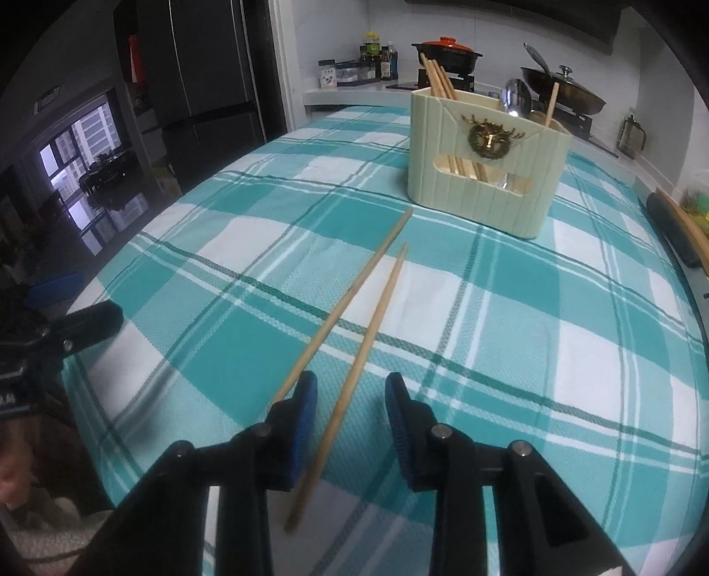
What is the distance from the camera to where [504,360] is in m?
0.159

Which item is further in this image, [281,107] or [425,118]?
[281,107]

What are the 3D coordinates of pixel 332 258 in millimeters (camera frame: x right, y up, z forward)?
(-15, 41, 229)

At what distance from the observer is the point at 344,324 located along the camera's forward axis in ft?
0.607

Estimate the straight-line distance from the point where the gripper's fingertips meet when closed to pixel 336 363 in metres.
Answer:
0.040

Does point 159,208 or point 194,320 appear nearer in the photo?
point 194,320

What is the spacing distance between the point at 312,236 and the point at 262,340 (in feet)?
0.381

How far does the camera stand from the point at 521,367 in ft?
0.505

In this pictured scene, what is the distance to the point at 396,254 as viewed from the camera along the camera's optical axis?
8.92 inches

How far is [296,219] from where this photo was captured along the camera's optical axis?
270 mm

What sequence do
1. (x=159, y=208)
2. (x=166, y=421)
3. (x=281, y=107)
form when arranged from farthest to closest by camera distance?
1. (x=159, y=208)
2. (x=281, y=107)
3. (x=166, y=421)

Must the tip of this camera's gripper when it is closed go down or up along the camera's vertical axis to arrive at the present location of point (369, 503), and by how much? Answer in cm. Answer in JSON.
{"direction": "down", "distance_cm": 6.5}

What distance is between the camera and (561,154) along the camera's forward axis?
15.5cm

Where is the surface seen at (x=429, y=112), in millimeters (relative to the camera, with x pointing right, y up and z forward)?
(71, 172, 190)

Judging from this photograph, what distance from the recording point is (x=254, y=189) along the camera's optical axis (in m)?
0.330

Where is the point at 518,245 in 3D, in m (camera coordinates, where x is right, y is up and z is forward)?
(0.169, 0.061, 0.230)

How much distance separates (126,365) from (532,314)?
1.097 feet

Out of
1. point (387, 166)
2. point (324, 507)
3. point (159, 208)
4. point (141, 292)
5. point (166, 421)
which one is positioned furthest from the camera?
point (159, 208)

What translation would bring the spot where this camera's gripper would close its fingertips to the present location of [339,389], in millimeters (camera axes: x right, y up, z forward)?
(-7, -13, 27)

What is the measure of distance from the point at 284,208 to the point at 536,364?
0.934ft

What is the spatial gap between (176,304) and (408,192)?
0.869 feet

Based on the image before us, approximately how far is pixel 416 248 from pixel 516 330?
110 millimetres

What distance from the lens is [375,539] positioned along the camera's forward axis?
0.329 feet

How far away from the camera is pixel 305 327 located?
0.186m

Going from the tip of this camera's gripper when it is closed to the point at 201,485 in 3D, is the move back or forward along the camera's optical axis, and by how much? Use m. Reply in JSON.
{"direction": "back", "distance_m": 0.073}

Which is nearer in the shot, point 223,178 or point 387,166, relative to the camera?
point 387,166

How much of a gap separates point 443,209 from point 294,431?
0.850 feet
